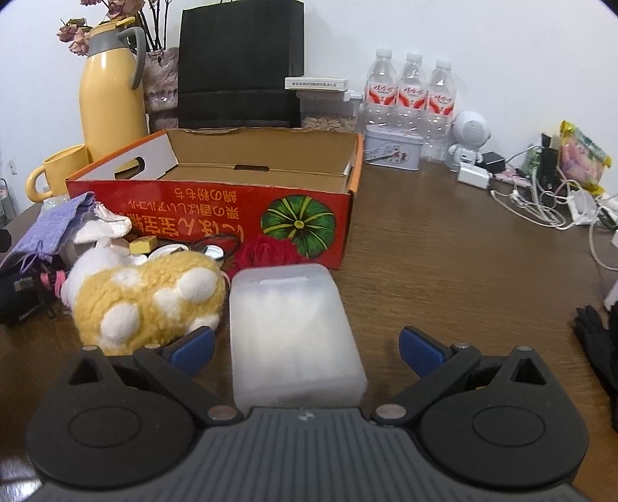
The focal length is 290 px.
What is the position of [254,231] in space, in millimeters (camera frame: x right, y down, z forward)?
(-44, -22, 232)

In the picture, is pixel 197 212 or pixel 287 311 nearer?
pixel 287 311

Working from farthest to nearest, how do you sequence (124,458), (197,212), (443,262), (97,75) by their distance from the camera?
(97,75) → (443,262) → (197,212) → (124,458)

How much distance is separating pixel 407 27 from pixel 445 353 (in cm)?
62.9

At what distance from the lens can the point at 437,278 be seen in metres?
0.24

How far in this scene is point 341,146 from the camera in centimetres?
39.3

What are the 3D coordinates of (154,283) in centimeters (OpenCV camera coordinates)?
(-8.7, 1.5, 14.7)

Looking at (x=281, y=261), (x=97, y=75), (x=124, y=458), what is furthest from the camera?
(x=97, y=75)

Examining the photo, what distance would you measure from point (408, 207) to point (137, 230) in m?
0.32

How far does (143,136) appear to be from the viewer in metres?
0.47

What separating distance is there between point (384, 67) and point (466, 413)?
60.0 centimetres

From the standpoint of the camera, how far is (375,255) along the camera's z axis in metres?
0.27

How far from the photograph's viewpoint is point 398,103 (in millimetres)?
491

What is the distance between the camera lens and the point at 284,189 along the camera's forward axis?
0.20m

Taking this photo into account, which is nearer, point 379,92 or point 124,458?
point 124,458

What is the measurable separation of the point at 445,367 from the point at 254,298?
112 millimetres

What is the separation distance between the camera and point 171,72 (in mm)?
474

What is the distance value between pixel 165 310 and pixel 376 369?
0.13 m

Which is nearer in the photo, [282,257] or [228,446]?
[228,446]

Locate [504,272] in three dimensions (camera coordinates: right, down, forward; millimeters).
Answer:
(205, 16, 251)

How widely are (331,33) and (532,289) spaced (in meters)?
0.58

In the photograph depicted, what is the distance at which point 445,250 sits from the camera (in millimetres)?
278

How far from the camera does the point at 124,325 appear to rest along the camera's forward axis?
0.12 metres
